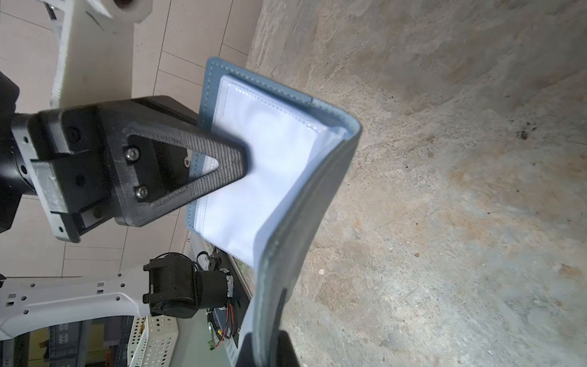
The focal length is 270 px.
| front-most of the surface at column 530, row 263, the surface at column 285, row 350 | surface at column 285, row 350 |
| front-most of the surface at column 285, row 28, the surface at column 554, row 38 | surface at column 554, row 38 |
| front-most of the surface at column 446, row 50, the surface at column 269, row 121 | surface at column 269, row 121 |
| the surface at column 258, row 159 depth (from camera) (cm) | 14 |
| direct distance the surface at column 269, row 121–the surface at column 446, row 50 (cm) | 20 |
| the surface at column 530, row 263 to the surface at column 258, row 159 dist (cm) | 19 |
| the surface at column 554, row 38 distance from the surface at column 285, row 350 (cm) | 25 |
